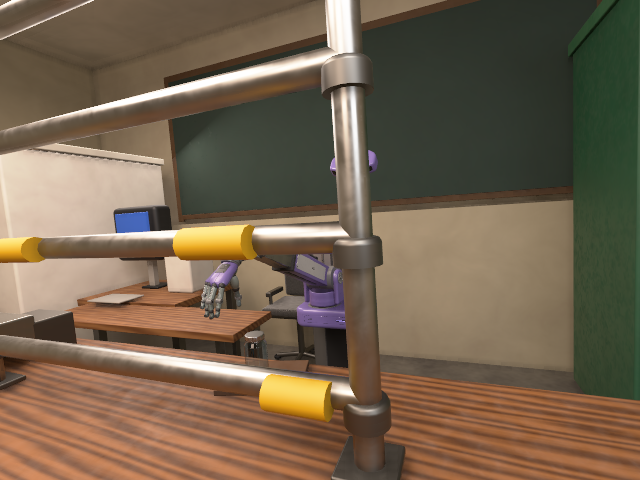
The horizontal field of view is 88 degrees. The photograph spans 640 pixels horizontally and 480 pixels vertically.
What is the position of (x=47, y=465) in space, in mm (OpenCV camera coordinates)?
(-582, 482, 713)

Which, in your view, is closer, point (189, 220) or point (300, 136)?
point (300, 136)

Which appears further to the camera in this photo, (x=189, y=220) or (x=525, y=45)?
(x=189, y=220)

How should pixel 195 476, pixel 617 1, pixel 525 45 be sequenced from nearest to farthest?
pixel 195 476
pixel 617 1
pixel 525 45

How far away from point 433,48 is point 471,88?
1.380ft

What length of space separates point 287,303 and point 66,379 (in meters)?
1.830

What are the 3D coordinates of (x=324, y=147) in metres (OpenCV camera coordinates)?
(0.039, -0.800, 2.887)

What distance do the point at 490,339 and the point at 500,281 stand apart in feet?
1.541

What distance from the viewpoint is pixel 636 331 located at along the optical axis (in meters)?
1.523

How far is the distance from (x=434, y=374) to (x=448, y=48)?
244.0 centimetres

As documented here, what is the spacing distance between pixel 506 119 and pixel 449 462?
2419mm

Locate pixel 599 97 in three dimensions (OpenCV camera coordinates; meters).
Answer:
(1.503, -0.767, 1.796)

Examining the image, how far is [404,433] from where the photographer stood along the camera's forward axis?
0.736 metres

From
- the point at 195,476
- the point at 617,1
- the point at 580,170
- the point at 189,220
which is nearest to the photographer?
the point at 195,476

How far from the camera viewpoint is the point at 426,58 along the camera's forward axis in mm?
2526

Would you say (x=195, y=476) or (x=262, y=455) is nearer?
(x=195, y=476)

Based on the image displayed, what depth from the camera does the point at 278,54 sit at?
2.946 m

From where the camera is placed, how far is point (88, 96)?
3848mm

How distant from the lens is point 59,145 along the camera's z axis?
2413 mm

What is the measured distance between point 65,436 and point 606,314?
2381 millimetres

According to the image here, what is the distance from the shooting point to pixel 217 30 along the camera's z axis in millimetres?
3234

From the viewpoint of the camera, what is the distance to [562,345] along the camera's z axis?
244.4cm

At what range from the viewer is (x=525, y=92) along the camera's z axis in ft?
7.628
